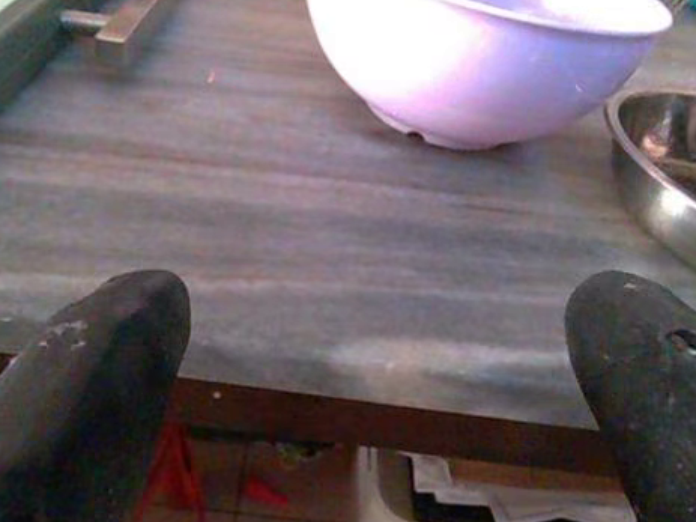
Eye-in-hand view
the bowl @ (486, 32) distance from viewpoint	18.4 cm
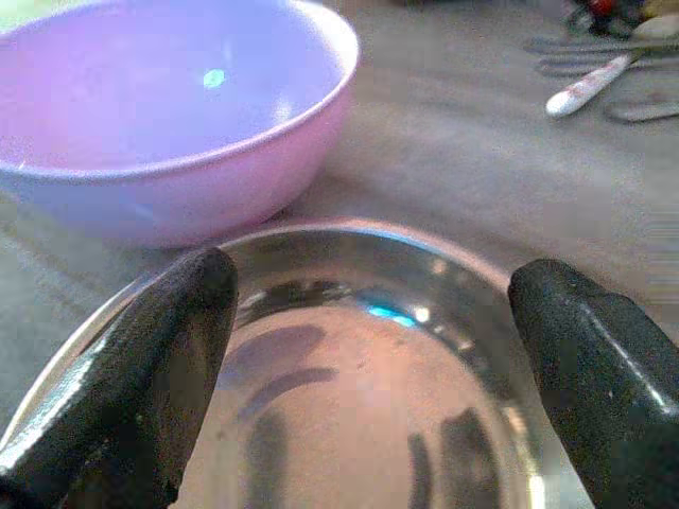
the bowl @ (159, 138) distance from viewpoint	19.8 cm
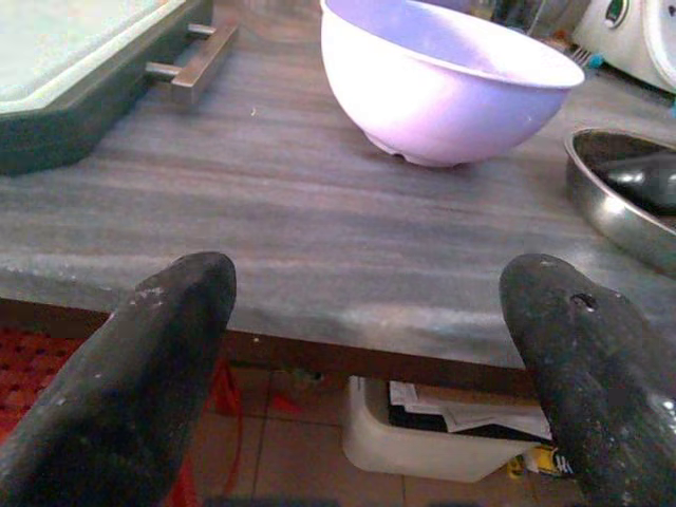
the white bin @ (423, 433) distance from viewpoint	64.0 cm
